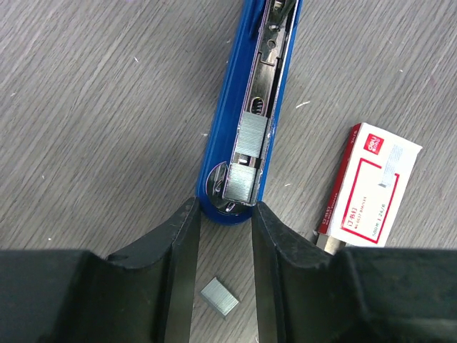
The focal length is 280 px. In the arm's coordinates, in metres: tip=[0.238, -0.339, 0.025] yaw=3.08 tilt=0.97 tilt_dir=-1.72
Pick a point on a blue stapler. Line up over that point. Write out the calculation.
Blue stapler: at (232, 179)
Going straight down, the gripper lands at: (224, 204)
Error right in the image ≈ 0.002 m
Error up in the image ≈ 0.013 m
Image right, in the arm's axes = (cos(yaw), sin(yaw)) = (cos(3.08), sin(3.08)) = (-0.998, 0.062)
Image up, in the arm's axes = (-sin(yaw), cos(yaw)) = (-0.062, -0.998)
Move = error right × image right + error up × image up = 0.002 × (-0.998, 0.062) + 0.013 × (-0.062, -0.998) = (-0.003, -0.013) m
Goal = tip + move = (0.238, -0.339) + (-0.003, -0.013) = (0.235, -0.352) m
Length of the move = √((-0.003)² + (-0.013)²) = 0.013 m
Lined up to begin with (within 0.02 m)? 0.013 < 0.02, so yes
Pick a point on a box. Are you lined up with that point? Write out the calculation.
Box: at (378, 157)
Going straight down, the gripper lands at: (224, 204)
Error right in the image ≈ 0.088 m
Error up in the image ≈ 0.027 m
Image right, in the arm's axes = (cos(yaw), sin(yaw)) = (cos(3.08), sin(3.08)) = (-0.998, 0.062)
Image up, in the arm's axes = (-sin(yaw), cos(yaw)) = (-0.062, -0.998)
Move = error right × image right + error up × image up = 0.088 × (-0.998, 0.062) + 0.027 × (-0.062, -0.998) = (-0.089, -0.021) m
Goal = tip + move = (0.238, -0.339) + (-0.089, -0.021) = (0.149, -0.360) m
Length of the move = √((-0.089)² + (-0.021)²) = 0.091 m
Lined up (within 0.02 m)? 0.091 ≥ 0.02, so no
